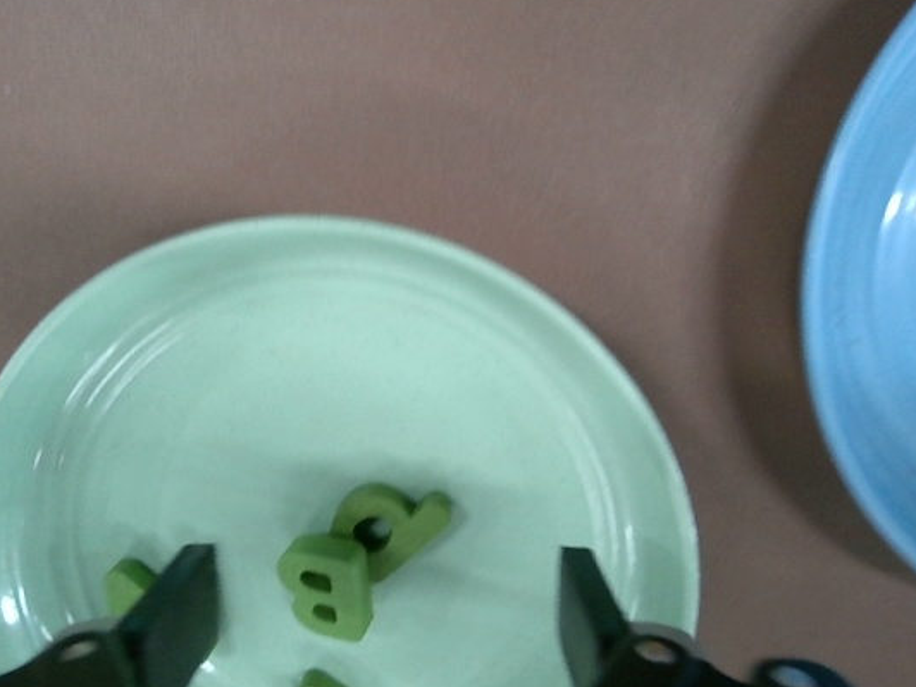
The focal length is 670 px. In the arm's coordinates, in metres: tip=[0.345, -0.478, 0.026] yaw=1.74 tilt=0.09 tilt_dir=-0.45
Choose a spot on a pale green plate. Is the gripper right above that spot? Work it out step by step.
Pale green plate: at (257, 367)
Where the gripper would land: (397, 543)
Offset right in the picture ≈ -0.039 m
Offset up in the picture ≈ 0.050 m
Picture right, in the arm's axes = (cos(yaw), sin(yaw)) = (cos(1.74), sin(1.74)) = (-0.168, 0.986)
Picture up, in the arm's axes = (-sin(yaw), cos(yaw)) = (-0.986, -0.168)
Move = offset right × picture right + offset up × picture up = -0.039 × (-0.168, 0.986) + 0.050 × (-0.986, -0.168) = (-0.043, -0.047) m
Target = tip + move = (0.345, -0.478) + (-0.043, -0.047) = (0.302, -0.525) m
Distance to move = √((-0.043)² + (-0.047)²) = 0.064 m
Lined up (within 0.02 m)? 0.064 ≥ 0.02, so no
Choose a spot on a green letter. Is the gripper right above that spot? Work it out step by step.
Green letter: at (322, 569)
Where the gripper would land: (397, 543)
Offset right in the picture ≈ -0.020 m
Offset up in the picture ≈ -0.004 m
Picture right, in the arm's axes = (cos(yaw), sin(yaw)) = (cos(1.74), sin(1.74)) = (-0.168, 0.986)
Picture up, in the arm's axes = (-sin(yaw), cos(yaw)) = (-0.986, -0.168)
Move = offset right × picture right + offset up × picture up = -0.020 × (-0.168, 0.986) + (-0.004) × (-0.986, -0.168) = (0.007, -0.019) m
Target = tip + move = (0.345, -0.478) + (0.007, -0.019) = (0.352, -0.497) m
Distance to move = √(0.007² + (-0.019)²) = 0.02025 m
Lined up (within 0.02 m)? 0.02025 ≥ 0.02, so no
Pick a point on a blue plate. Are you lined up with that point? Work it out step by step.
Blue plate: at (889, 288)
Where the gripper would land: (397, 543)
Offset right in the picture ≈ 0.129 m
Offset up in the picture ≈ 0.071 m
Picture right, in the arm's axes = (cos(yaw), sin(yaw)) = (cos(1.74), sin(1.74)) = (-0.168, 0.986)
Picture up, in the arm's axes = (-sin(yaw), cos(yaw)) = (-0.986, -0.168)
Move = offset right × picture right + offset up × picture up = 0.129 × (-0.168, 0.986) + 0.071 × (-0.986, -0.168) = (-0.092, 0.115) m
Target = tip + move = (0.345, -0.478) + (-0.092, 0.115) = (0.253, -0.363) m
Distance to move = √((-0.092)² + 0.115²) = 0.147 m
Lined up (within 0.02 m)? 0.147 ≥ 0.02, so no
